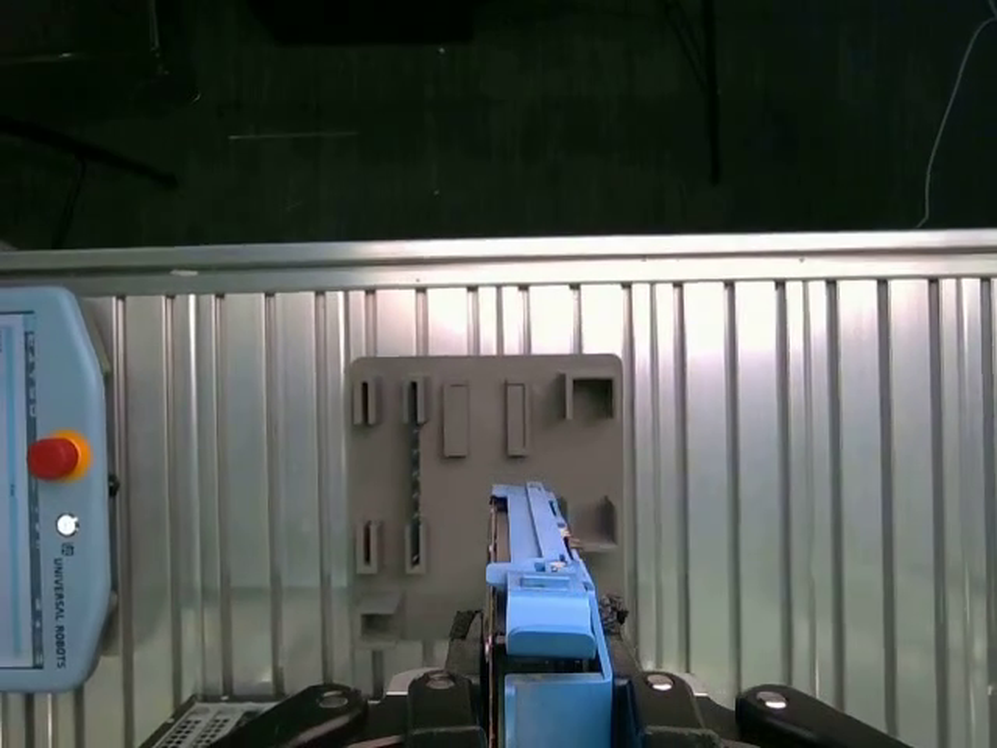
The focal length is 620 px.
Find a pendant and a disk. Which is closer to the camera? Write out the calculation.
Pendant: at (47, 485), depth ≈ 43.9 cm
Disk: at (536, 553), depth ≈ 17.6 cm
Compare the depths: 17.6 < 43.9
Closer to the camera: disk
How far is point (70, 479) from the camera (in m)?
0.44
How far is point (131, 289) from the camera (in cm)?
47.8
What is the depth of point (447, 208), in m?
1.28
